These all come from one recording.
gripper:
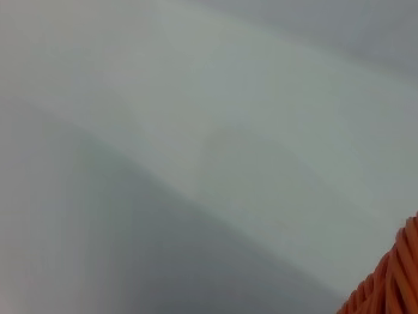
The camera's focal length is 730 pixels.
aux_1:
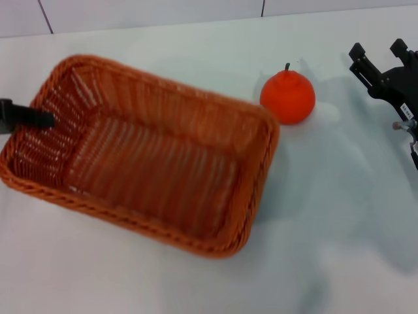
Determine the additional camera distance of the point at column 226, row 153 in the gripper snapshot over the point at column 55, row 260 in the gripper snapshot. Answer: 0.122 metres
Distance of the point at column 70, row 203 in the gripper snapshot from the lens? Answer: 0.317 metres
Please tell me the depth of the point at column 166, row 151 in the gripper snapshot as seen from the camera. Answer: 0.379 metres
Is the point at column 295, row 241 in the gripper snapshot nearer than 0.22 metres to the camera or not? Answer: no
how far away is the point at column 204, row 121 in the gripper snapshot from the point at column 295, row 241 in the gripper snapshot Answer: 0.088 metres
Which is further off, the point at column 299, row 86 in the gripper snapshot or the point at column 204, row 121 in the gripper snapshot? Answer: the point at column 299, row 86 in the gripper snapshot
